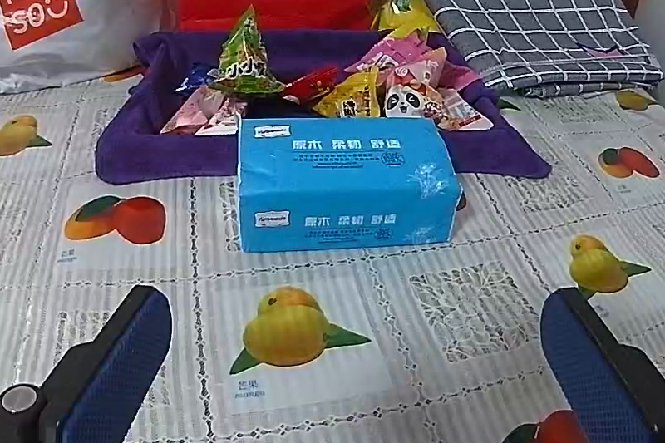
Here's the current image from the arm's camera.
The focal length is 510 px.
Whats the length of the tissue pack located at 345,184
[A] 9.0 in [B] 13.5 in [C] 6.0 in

C

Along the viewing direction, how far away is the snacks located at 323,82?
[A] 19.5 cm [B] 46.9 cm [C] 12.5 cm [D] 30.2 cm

B

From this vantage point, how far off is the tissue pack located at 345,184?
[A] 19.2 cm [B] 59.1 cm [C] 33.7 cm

C

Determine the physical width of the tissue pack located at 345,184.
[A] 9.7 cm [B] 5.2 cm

A

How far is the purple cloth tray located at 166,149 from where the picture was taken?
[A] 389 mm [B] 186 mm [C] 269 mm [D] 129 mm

A

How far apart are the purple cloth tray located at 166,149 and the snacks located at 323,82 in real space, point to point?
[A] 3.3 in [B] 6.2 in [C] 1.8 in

B

